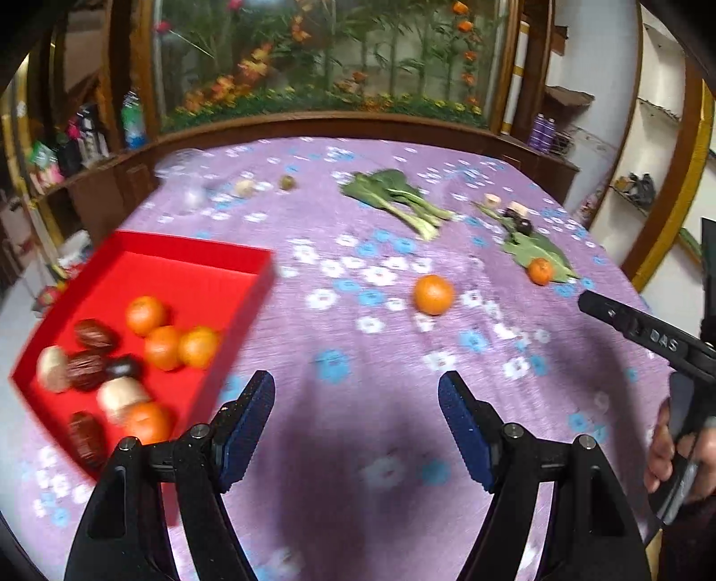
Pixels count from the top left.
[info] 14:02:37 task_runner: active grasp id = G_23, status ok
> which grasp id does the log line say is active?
the active grasp id is G_23.
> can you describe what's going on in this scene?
a black two-fingered gripper is held over a table with a purple floral cloth. a red container on the left holds small orange fruits and some brown and pale items, while leafy greens and a couple more orange fruits lie out on the cloth. behind the table there's a window-like panel with plants and flowers, and shelves off to the sides.
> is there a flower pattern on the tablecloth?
yes, there is
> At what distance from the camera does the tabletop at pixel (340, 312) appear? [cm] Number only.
23.3
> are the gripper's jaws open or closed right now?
open
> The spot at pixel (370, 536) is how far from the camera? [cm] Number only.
11.6
